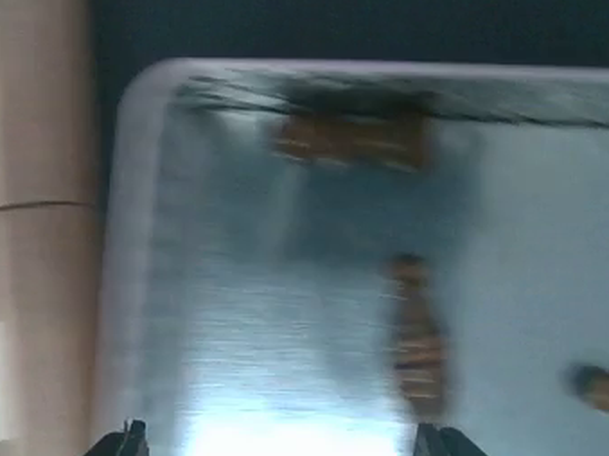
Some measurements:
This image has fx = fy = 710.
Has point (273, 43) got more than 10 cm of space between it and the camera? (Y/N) Y.
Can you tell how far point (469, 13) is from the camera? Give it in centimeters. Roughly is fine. 20
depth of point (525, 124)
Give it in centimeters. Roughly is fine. 19
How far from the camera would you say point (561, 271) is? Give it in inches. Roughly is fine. 8
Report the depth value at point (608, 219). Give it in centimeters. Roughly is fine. 19
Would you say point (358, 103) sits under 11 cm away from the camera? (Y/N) N.
